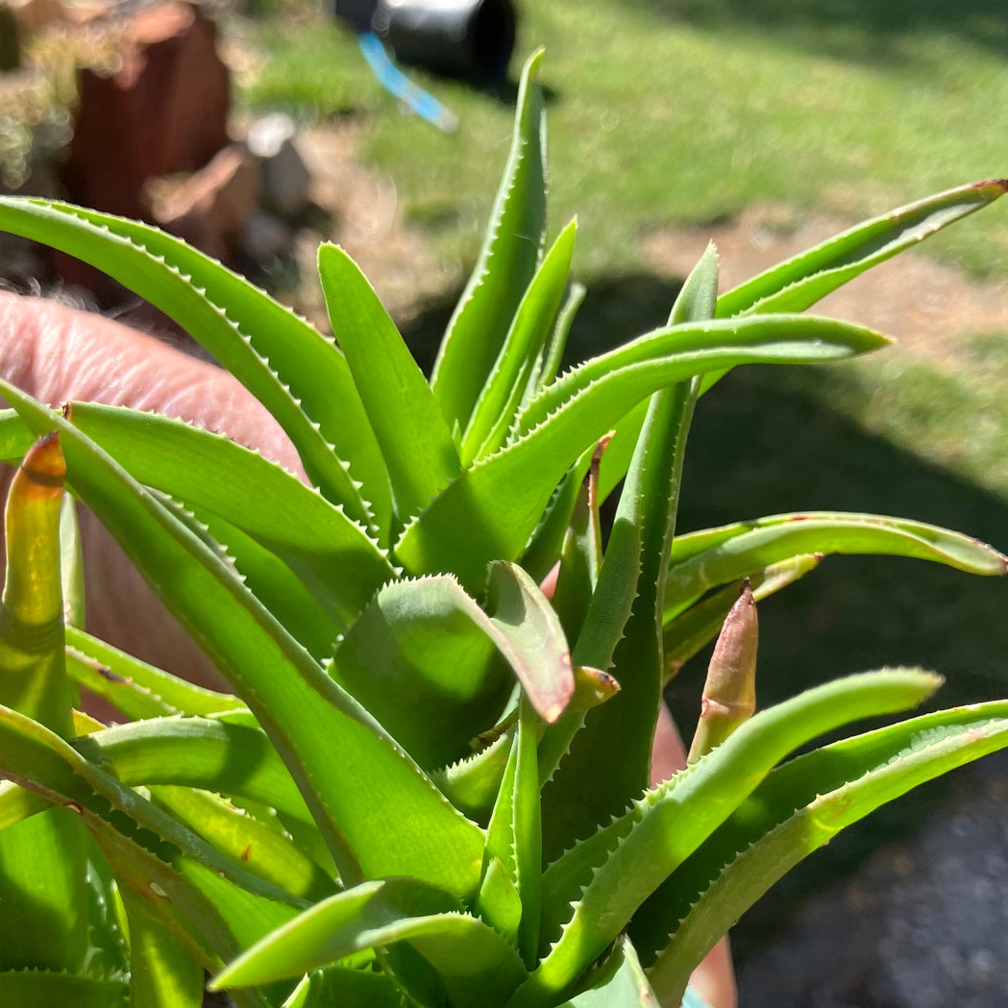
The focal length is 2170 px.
Q1. Tell me the distance from the camera to the green succulent leaf at 641,630.
A: 19 cm
B: 28 cm
A1. B

